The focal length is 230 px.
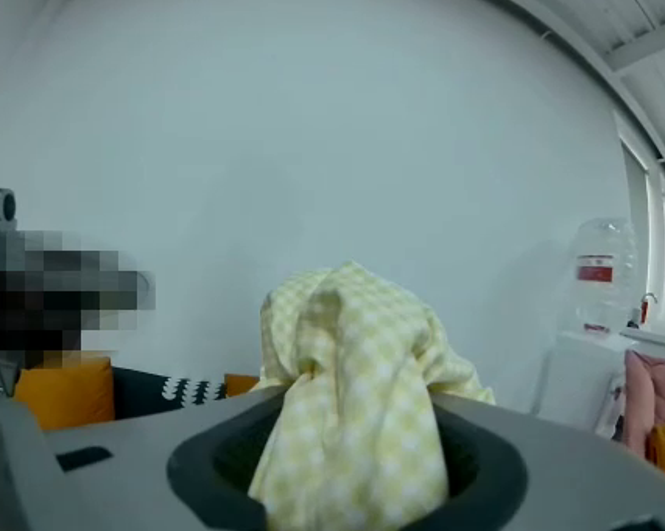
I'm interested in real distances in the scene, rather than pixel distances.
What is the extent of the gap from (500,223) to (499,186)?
0.145 metres

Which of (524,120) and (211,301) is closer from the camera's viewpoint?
(211,301)

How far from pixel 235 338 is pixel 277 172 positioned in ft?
1.601

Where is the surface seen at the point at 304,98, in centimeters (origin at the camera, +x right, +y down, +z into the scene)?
(-9.5, -51.7, 64.0)

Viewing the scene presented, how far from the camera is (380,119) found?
0.671 meters

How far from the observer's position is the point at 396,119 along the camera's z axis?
0.678 meters

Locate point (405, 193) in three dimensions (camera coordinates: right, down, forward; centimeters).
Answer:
(22.5, -22.4, 68.8)

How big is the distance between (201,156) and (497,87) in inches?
46.71

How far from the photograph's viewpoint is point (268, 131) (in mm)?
631

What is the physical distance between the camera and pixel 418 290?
701 millimetres

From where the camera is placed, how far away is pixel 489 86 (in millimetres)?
723

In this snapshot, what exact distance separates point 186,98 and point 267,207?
1.523 feet

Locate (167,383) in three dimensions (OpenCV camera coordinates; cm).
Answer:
(-48.3, 33.9, 56.8)

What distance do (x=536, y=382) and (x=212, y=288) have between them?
1360 mm

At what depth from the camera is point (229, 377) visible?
531 millimetres

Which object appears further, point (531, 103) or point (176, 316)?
point (531, 103)

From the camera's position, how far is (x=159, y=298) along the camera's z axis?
1.982ft

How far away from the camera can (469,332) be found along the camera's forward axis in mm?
728

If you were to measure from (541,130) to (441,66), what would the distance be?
57.4 centimetres

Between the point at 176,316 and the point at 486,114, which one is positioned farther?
the point at 486,114

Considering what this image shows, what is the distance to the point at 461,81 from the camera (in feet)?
2.315
